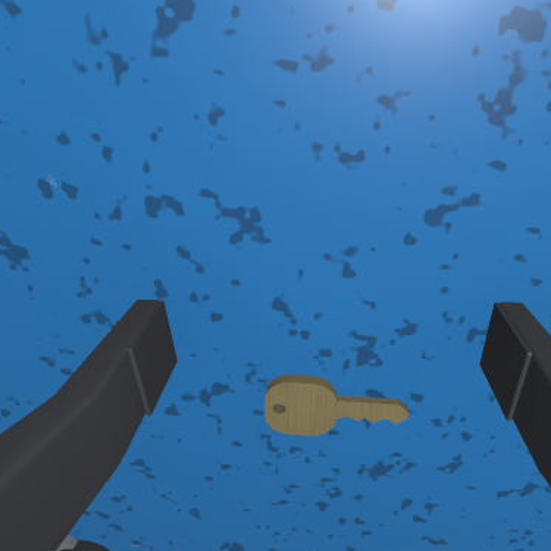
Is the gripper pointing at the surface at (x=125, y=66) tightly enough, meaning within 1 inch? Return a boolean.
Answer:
false
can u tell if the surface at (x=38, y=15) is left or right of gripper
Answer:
left
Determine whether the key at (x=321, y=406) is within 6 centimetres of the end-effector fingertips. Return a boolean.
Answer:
true
